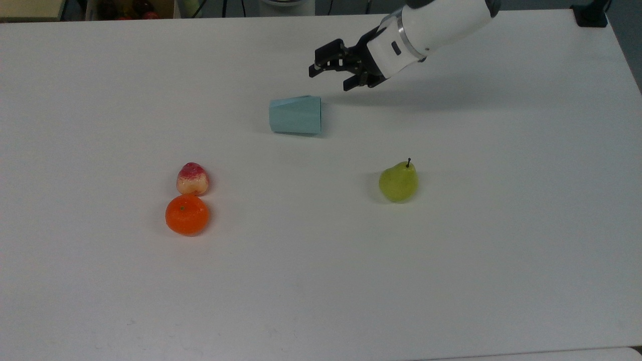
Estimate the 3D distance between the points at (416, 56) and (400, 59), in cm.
3.3
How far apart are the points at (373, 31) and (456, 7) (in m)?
0.16
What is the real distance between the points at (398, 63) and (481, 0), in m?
0.14
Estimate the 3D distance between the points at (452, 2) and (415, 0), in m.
0.06
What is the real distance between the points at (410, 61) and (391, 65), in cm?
3.8
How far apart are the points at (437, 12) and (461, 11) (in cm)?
3.4
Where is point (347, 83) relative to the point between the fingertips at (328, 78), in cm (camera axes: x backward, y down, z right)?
-2.0, 0.4, 3.9
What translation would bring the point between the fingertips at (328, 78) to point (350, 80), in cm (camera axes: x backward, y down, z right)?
-1.5, 0.1, 4.4
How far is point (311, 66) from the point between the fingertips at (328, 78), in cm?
5.5
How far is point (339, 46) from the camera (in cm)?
75.9
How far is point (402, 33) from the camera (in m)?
0.69
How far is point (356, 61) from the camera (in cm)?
79.1
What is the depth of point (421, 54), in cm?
71.2
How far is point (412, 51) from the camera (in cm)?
70.5
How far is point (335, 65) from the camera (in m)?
0.80
